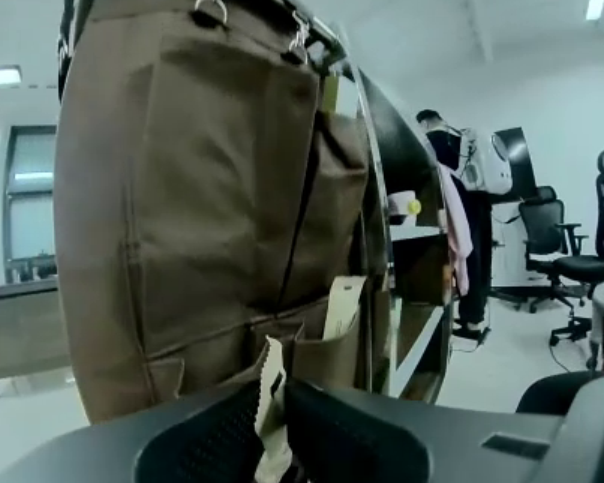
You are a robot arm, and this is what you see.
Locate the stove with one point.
I'd need a view that shows the stove, and this one doesn't.
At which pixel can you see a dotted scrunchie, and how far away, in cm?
I can't spot any dotted scrunchie.
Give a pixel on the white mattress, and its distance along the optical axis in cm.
This image doesn't seem to have a white mattress in it.
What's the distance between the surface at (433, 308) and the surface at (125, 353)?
About 99.6 cm
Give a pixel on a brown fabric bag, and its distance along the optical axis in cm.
(192, 170), 11.6 cm
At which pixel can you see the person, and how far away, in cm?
(460, 183), 140.9 cm
